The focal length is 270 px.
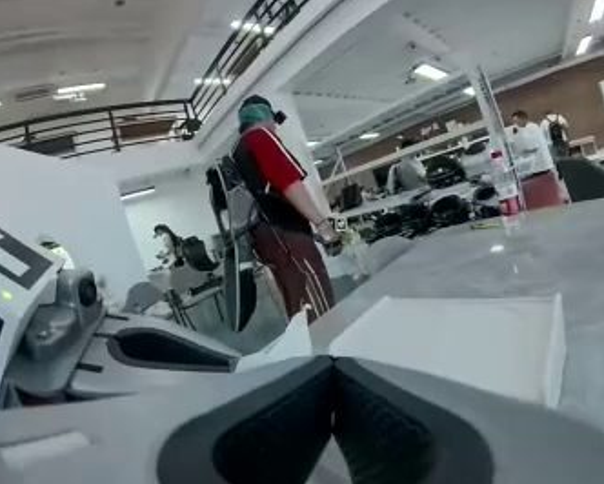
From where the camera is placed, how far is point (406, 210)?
2.468 meters

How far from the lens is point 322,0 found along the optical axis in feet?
6.558

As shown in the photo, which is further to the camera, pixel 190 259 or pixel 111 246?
pixel 190 259

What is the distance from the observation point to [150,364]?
0.467ft

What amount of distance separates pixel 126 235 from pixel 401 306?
3.399m

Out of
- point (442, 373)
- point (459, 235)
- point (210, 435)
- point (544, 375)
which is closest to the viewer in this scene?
point (210, 435)

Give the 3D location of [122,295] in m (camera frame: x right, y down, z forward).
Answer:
(-1.938, 0.592, 2.744)

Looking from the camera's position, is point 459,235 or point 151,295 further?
point 151,295

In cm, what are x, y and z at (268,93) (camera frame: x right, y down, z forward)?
(-44.9, -181.1, 310.9)

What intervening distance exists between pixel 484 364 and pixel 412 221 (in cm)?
241.2

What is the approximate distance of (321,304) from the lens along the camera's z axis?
1.264 meters

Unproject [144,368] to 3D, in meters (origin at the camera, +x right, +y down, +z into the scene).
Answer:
(-0.087, 0.069, 0.137)

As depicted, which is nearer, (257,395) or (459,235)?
(257,395)

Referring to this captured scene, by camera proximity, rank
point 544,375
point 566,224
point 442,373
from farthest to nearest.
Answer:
point 566,224 > point 442,373 > point 544,375

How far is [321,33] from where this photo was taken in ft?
7.424

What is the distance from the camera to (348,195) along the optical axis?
125.22 inches

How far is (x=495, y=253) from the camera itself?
552mm

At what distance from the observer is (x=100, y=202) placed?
2.838 meters

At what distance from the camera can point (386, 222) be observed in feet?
8.998

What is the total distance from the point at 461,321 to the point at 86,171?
3.783 m

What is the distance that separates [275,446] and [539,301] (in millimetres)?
302

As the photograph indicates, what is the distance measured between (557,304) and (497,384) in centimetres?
11.1

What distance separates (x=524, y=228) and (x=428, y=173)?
5.513ft
